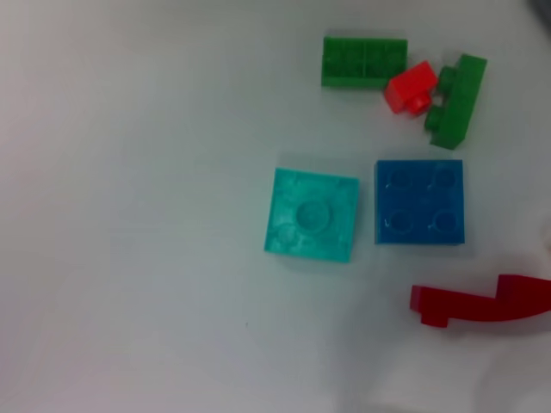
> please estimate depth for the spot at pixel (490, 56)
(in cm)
20.9 cm
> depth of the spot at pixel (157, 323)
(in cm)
19.8 cm
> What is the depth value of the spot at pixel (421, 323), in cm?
18.9 cm
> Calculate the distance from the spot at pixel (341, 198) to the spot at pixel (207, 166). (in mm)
55 mm
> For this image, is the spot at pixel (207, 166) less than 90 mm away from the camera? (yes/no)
no
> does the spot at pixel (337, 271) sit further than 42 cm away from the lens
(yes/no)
no
